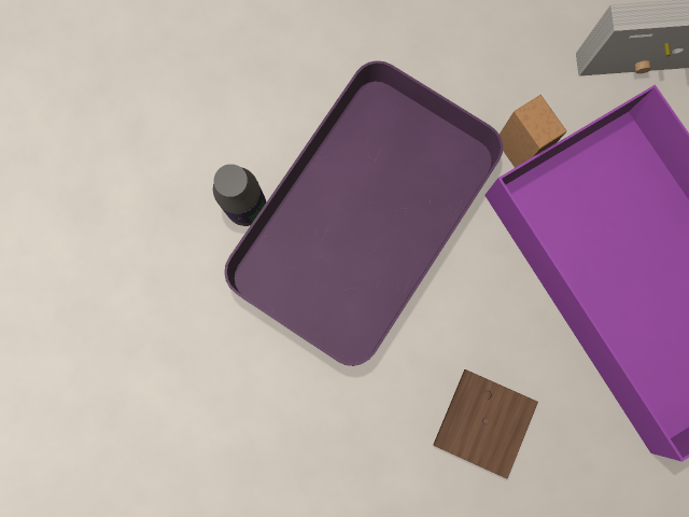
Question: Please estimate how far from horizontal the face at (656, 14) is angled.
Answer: 0°

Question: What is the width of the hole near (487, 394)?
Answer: 0.009 metres

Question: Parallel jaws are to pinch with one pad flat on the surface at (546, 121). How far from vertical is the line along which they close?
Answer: 0°

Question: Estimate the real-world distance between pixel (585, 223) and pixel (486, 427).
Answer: 0.230 metres

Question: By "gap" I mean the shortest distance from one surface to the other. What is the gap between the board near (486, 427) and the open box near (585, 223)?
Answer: 0.069 metres

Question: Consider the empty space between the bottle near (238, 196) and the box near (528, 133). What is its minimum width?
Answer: 0.246 metres

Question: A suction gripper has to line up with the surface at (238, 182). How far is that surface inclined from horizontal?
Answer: 0°

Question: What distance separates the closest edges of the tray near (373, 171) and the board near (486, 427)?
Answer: 0.084 metres

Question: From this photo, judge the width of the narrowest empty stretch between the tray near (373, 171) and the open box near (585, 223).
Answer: 0.007 metres

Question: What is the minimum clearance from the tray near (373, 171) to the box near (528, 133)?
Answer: 0.011 metres

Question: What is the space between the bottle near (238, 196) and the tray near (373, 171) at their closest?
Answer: 0.005 metres

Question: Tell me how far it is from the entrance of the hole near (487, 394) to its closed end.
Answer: 0.006 metres

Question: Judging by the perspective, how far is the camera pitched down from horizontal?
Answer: 81°

